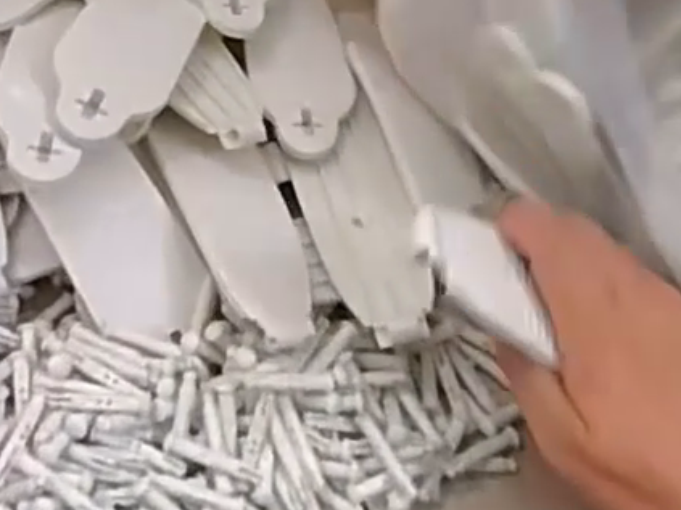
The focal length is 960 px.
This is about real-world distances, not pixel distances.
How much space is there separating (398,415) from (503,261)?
0.333 ft

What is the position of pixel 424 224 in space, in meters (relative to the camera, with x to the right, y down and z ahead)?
(0.027, -0.011, 0.326)

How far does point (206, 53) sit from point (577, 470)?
9.63 inches

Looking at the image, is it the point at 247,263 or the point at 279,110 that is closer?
the point at 247,263

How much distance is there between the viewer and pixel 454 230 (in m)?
0.35

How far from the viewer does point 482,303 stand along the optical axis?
0.34 m

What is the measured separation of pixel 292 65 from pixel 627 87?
0.17 metres

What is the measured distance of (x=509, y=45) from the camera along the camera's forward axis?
38.4 centimetres

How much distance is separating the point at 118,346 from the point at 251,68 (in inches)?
5.90

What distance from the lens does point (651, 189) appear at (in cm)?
36.3

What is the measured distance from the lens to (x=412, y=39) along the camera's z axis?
44.7 centimetres

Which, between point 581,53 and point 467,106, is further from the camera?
point 467,106

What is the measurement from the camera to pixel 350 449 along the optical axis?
40.4 cm

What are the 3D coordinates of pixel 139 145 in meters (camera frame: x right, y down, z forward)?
(-0.091, -0.049, 0.428)

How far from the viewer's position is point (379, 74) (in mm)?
459

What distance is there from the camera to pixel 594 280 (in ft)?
1.15

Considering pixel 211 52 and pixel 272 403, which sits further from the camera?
pixel 211 52

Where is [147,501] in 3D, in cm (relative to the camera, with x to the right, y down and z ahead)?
(-7.2, 8.9, 36.7)

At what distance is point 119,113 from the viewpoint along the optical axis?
1.300 feet

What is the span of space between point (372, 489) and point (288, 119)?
168 millimetres

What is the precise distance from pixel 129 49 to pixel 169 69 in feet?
0.07
